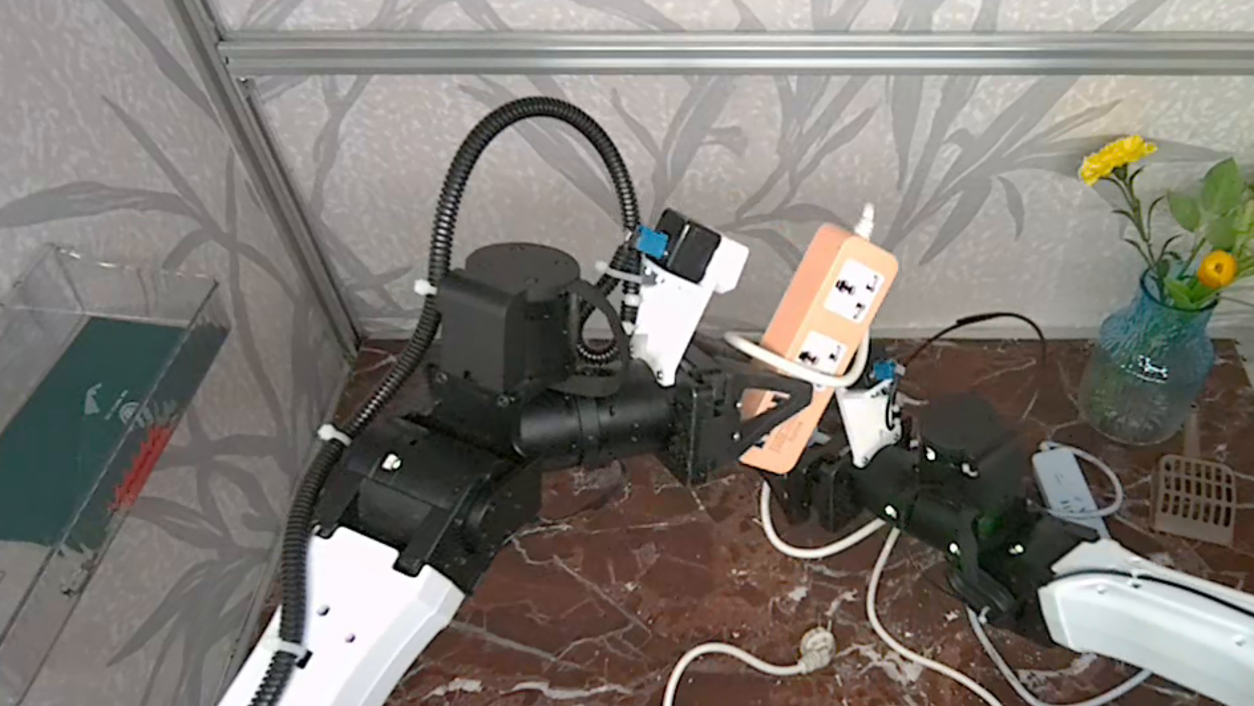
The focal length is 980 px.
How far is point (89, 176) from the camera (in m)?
0.820
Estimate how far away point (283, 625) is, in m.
0.434
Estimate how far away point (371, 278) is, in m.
1.196
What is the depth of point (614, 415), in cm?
54.4
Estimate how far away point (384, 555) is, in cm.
44.6
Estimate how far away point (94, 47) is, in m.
0.822
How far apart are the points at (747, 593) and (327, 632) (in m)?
0.605
